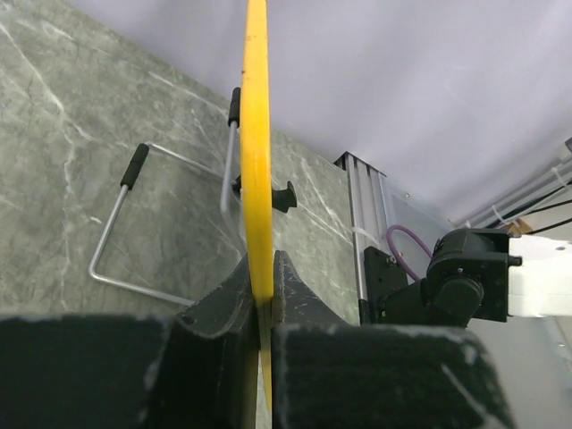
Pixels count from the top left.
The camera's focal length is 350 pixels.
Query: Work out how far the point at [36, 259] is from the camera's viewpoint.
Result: Roughly 23.5 centimetres.
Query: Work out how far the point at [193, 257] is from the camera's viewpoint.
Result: Roughly 30.8 centimetres.
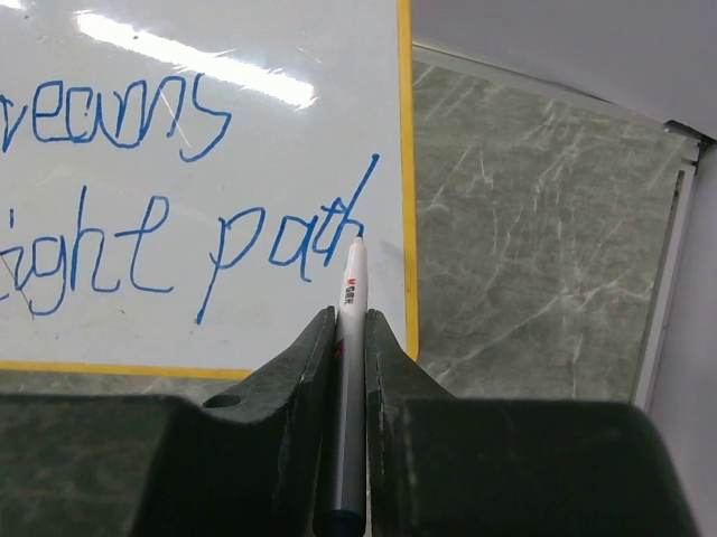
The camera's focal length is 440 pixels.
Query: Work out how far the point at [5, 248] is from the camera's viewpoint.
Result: Roughly 24.5 centimetres.
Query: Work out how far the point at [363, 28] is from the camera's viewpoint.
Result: Roughly 19.8 centimetres.
